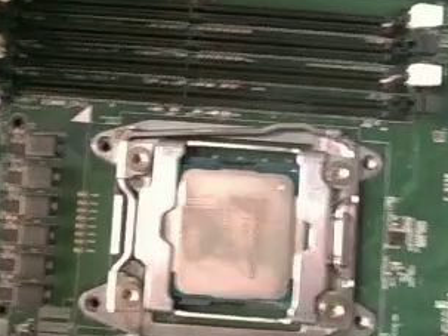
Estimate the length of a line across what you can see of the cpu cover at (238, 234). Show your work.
True size ≈ 8.3 cm
Edge pixels: (112, 228), (354, 241)
Size in pixels = √((354 - 112)² + (241 - 228)²) = 242 px
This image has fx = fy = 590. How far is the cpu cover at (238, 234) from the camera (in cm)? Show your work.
Distance from the camera = focal length · true size / size in pixels = 590 · 8.3 / 242 = 20.2 cm
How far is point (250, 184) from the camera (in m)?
0.200
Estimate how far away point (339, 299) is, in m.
0.199
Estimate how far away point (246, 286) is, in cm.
19.8
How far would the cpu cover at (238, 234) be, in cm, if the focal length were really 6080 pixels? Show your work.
Distance from the camera = focal length · true size / size in pixels = 6080 · 8.3 / 242 = 208.5 cm
